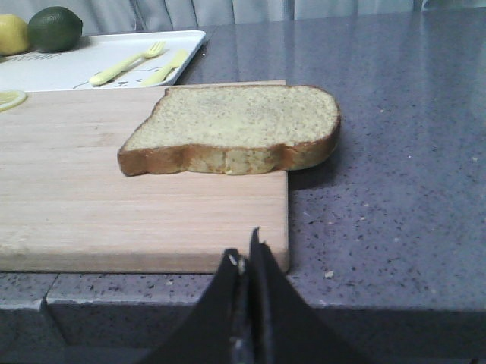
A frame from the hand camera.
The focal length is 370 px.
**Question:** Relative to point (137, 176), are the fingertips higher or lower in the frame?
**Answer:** In the frame, the fingertips appear lower than point (137, 176).

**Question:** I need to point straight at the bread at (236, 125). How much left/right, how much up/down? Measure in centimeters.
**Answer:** I'd say 0.7 centimeters to the left and 1.1 centimeters up.

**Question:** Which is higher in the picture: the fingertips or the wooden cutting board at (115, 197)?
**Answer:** In the picture, the wooden cutting board at (115, 197) appears higher than the fingertips.

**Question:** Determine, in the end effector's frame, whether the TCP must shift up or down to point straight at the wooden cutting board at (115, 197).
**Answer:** In gripper coordinates, the vertical direction toward the wooden cutting board at (115, 197) is down.

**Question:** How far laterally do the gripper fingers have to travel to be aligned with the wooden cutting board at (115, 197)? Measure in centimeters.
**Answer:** Roughly 8.0 centimeters to the left for the wooden cutting board at (115, 197).

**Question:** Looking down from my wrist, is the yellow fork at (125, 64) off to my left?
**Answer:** Yes.

